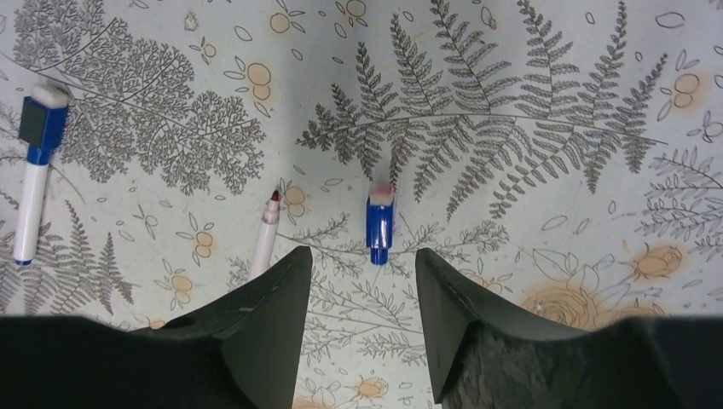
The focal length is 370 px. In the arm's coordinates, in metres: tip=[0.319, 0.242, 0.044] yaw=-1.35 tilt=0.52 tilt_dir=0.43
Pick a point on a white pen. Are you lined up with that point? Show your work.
White pen: pixel (269, 219)
Where the gripper would land: (371, 224)
Gap right in the picture ≈ -0.052 m
Gap up in the picture ≈ -0.002 m
Picture right, in the arm's axes = (cos(yaw), sin(yaw)) = (cos(-1.35), sin(-1.35)) = (0.219, -0.976)
Picture up, in the arm's axes = (-sin(yaw), cos(yaw)) = (0.976, 0.219)
Move = gap right × picture right + gap up × picture up = -0.052 × (0.219, -0.976) + (-0.002) × (0.976, 0.219) = (-0.013, 0.050) m
Target = tip + move = (0.319, 0.242) + (-0.013, 0.050) = (0.306, 0.292) m
Distance to move = √((-0.013)² + 0.050²) = 0.052 m
Lined up (within 0.02 m)? 0.052 ≥ 0.02, so no
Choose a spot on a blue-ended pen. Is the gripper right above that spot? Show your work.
Blue-ended pen: pixel (43, 115)
Where the gripper would land: (371, 224)
Gap right in the picture ≈ -0.158 m
Gap up in the picture ≈ 0.051 m
Picture right, in the arm's axes = (cos(yaw), sin(yaw)) = (cos(-1.35), sin(-1.35)) = (0.219, -0.976)
Picture up, in the arm's axes = (-sin(yaw), cos(yaw)) = (0.976, 0.219)
Move = gap right × picture right + gap up × picture up = -0.158 × (0.219, -0.976) + 0.051 × (0.976, 0.219) = (0.015, 0.165) m
Target = tip + move = (0.319, 0.242) + (0.015, 0.165) = (0.334, 0.407) m
Distance to move = √(0.015² + 0.165²) = 0.166 m
Lined up (within 0.02 m)? 0.166 ≥ 0.02, so no
